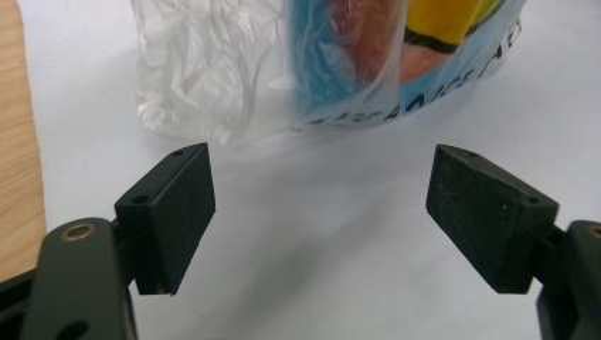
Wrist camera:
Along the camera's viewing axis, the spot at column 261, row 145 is 7 in out.
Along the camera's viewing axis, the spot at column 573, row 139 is 7 in out.
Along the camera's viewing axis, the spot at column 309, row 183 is 7 in out.
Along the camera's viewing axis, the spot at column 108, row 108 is 8 in out.
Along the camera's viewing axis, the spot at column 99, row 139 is 8 in out.
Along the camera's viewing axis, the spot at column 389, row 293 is 5 in out.
